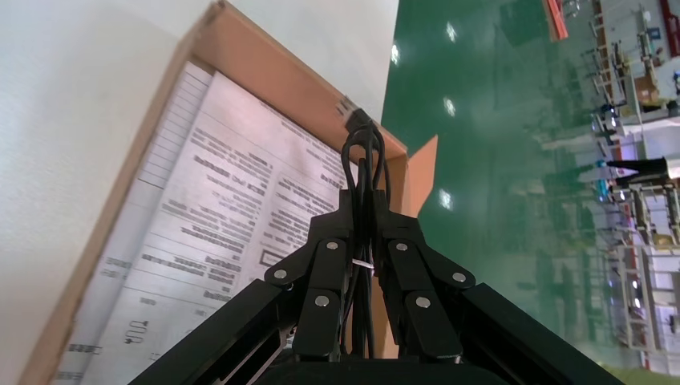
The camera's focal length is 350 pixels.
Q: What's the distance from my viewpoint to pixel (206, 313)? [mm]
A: 190 mm
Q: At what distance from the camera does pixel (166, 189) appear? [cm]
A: 19 cm
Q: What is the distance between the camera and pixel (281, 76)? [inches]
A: 8 in
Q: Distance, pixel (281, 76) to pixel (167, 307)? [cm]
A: 14 cm
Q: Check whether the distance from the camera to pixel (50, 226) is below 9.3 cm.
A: no
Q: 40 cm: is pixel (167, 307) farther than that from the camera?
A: no
